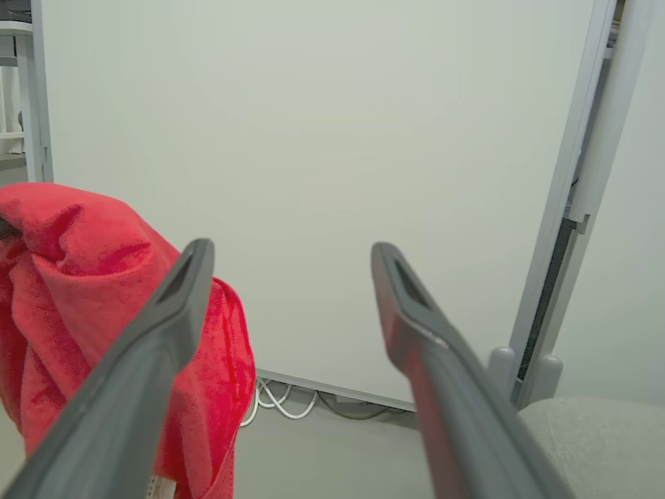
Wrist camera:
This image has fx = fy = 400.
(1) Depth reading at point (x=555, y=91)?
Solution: 61.5 centimetres
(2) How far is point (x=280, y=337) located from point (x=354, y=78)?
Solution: 52.3 centimetres
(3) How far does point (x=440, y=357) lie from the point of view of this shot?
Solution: 7.4 centimetres
